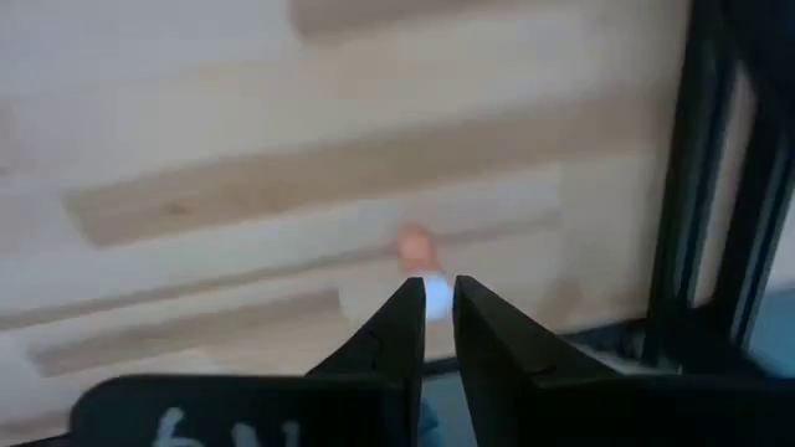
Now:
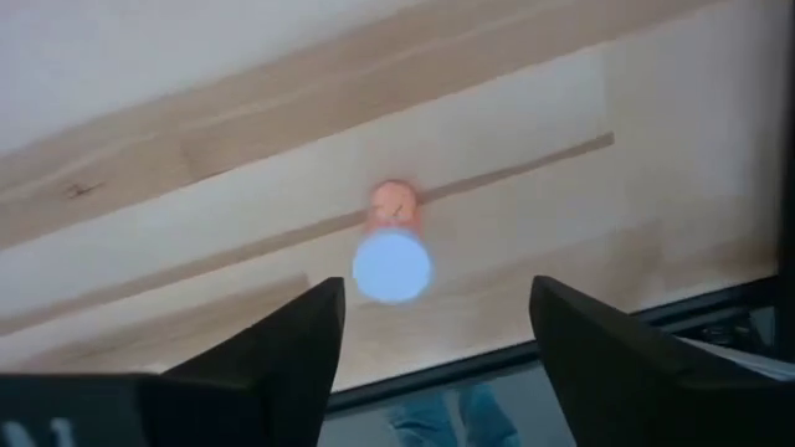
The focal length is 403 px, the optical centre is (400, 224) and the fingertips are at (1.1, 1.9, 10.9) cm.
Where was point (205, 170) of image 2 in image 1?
[277, 208]
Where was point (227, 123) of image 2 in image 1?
[303, 178]
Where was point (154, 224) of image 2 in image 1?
[228, 241]
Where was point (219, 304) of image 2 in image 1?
[260, 306]
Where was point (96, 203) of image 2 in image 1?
[191, 220]
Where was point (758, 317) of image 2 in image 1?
[635, 338]
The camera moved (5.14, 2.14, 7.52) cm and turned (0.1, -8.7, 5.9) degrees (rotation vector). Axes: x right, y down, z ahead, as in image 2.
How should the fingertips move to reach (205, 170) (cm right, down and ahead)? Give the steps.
Same point in image 1: (277, 208)
Lens distortion: small
Without the rotation = (277, 208) rotated by (-0.1, 8.7, -5.9) degrees = (340, 218)
Shift in x = 340 − 205 = 135 px
Pixels from centre = 340 − 400 = -60 px
Depth = (focal length × move right − pixels from centre × move ahead) ÷ shift = (403 × 5.14 − (-60) × 7.52) ÷ 135 = (2071.42 − (-451.2)) ÷ 135 = 2522.62 ÷ 135 = 18.7 cm
Right of the camera = (x − centre x) × depth ÷ focal length = (205 − 400) × 18.7 ÷ 403 = -9.0 cm
Down from the camera = (y − centre y) × depth ÷ focal length = (170 − 224) × 18.7 ÷ 403 = -2.5 cm
From the fingertips = (right, down, depth) − fingertips = (-9.0, -2.5, 18.7) − (1.1, 1.9, 10.9) = (-10.1, -4.4, 7.8) cm
Would closing now pinch that exact spot? no
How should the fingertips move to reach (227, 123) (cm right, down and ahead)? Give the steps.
Same point in image 1: (303, 178)
Lens distortion: small
Without the rotation = (303, 178) rotated by (-0.1, 8.7, -5.9) degrees = (362, 187)
Shift in x = 362 − 227 = 135 px
Pixels from centre = 362 − 400 = -38 px
Depth = (focal length × move right − pixels from centre × move ahead) ÷ shift = (403 × 5.14 − (-38) × 7.52) ÷ 135 = (2071.42 − (-285.76)) ÷ 135 = 2357.18 ÷ 135 = 17.5 cm
Right of the camera = (x − centre x) × depth ÷ focal length = (227 − 400) × 17.5 ÷ 403 = -7.5 cm
Down from the camera = (y − centre y) × depth ÷ focal length = (123 − 224) × 17.5 ÷ 403 = -4.4 cm
From the fingertips = (right, down, depth) − fingertips = (-7.5, -4.4, 17.5) − (1.1, 1.9, 10.9) = (-8.6, -6.3, 6.6) cm
Would closing now pinch that exact spot? no
